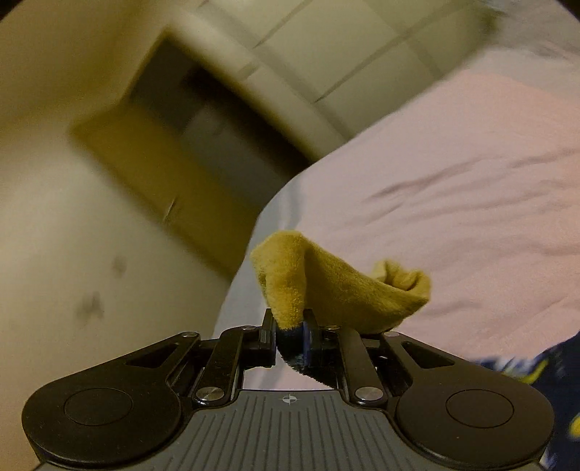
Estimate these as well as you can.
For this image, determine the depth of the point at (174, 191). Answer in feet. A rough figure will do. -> Close to 6 ft.
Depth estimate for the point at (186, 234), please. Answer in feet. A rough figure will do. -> Its depth is about 5 ft.
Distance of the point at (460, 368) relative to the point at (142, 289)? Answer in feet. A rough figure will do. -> ~5 ft
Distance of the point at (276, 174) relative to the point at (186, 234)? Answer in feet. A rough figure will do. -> Roughly 5 ft.
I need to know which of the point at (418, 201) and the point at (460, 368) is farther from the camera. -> The point at (418, 201), by depth.
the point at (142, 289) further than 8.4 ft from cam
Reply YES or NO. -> NO
